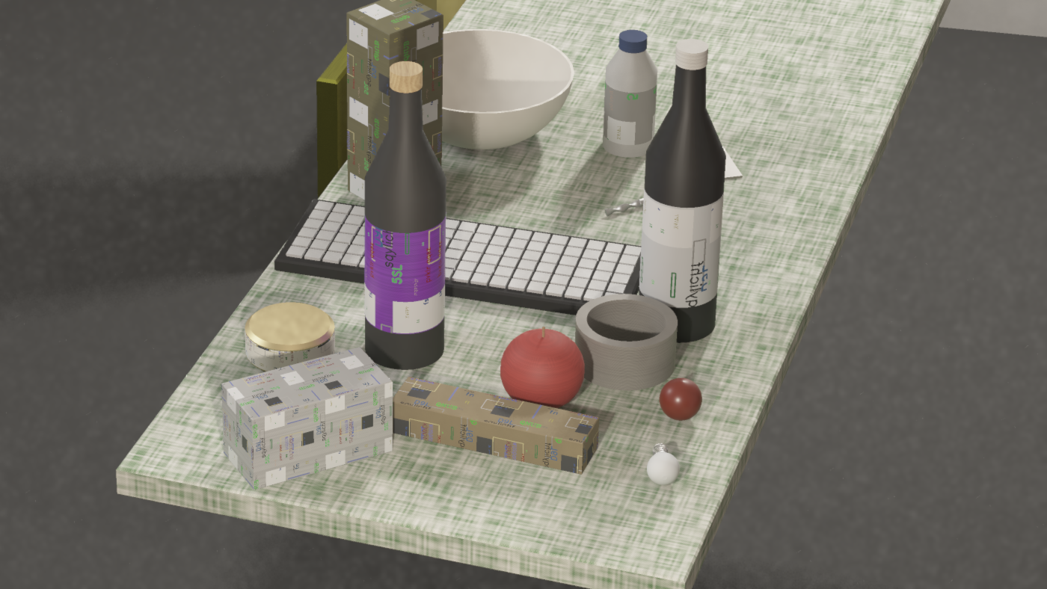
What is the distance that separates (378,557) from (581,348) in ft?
4.061

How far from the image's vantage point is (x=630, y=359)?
296.2 centimetres

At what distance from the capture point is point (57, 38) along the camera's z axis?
5435mm

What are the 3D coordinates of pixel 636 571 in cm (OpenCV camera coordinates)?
(9.7, 24.0, 273.5)

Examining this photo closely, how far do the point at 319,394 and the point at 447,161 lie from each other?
23.25 inches

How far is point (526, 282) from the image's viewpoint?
311.1 centimetres

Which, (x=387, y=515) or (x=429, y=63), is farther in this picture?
(x=429, y=63)

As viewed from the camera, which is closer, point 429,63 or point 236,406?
point 236,406

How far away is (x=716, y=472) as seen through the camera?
112.88 inches

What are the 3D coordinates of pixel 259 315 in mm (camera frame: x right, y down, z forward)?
(-251, 20, 3013)

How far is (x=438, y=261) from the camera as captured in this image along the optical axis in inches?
116.55

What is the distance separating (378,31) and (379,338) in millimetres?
348

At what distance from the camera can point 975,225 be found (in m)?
4.956

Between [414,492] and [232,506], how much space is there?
16.4 centimetres

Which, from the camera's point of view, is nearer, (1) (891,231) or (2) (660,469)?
(2) (660,469)

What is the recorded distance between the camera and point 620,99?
3339 millimetres

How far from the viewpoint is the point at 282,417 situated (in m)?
2.800

